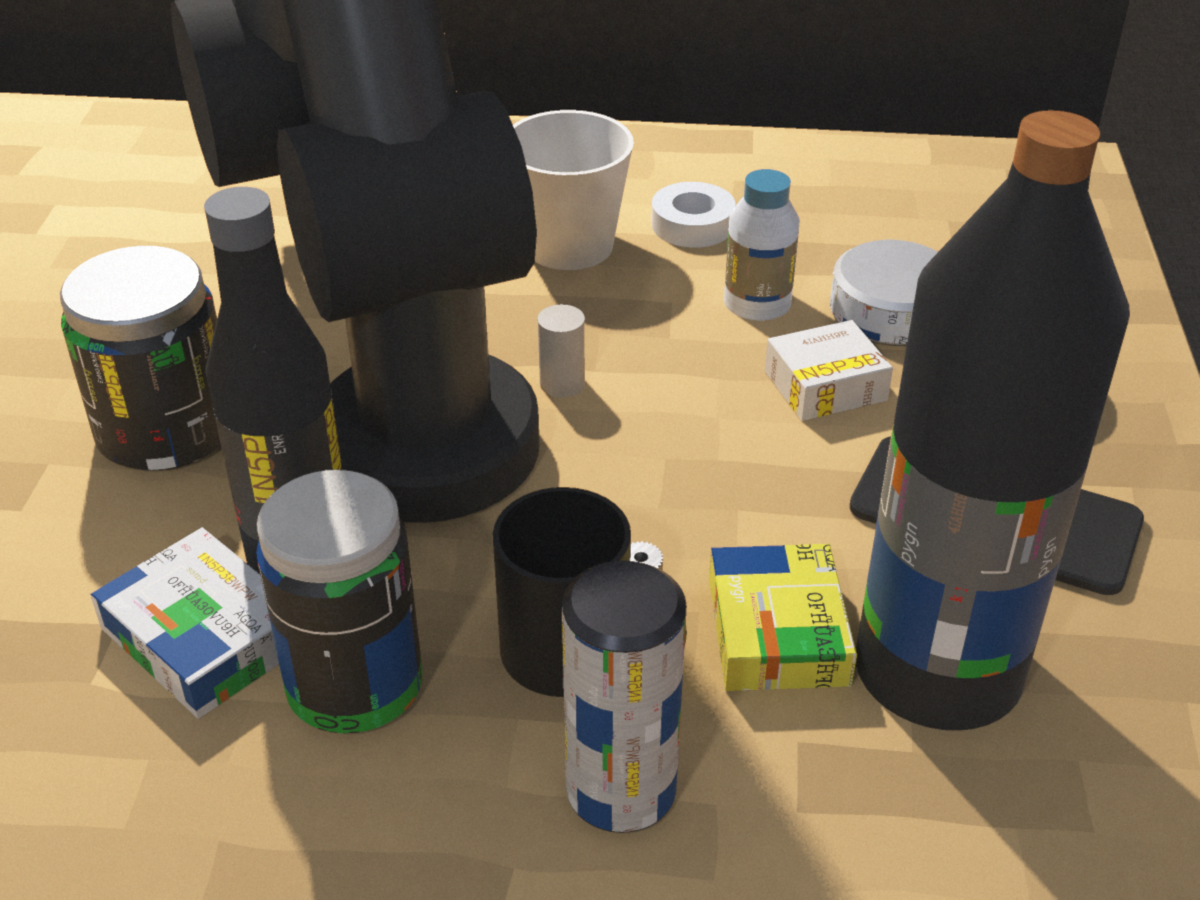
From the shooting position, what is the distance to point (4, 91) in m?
1.38

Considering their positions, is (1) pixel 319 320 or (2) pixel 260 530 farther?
(1) pixel 319 320

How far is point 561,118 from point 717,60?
0.950 ft

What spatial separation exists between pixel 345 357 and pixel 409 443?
0.15m

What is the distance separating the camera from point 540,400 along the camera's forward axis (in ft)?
3.09

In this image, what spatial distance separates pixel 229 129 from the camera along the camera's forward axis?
30.84 inches

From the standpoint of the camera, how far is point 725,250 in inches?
42.40

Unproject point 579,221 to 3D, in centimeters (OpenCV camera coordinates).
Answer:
(-1.4, -15.9, 102.4)

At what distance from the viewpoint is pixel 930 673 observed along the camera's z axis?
717mm

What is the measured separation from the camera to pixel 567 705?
0.66m

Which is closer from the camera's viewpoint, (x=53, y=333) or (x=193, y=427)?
(x=193, y=427)

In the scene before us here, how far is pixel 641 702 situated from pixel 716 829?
0.10 metres

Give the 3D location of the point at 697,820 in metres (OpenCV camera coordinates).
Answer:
(0.046, 0.176, 0.699)

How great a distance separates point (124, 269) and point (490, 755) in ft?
1.19

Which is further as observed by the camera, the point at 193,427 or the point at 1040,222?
the point at 193,427

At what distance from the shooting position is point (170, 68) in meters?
1.35

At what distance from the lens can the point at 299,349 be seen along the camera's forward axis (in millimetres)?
723
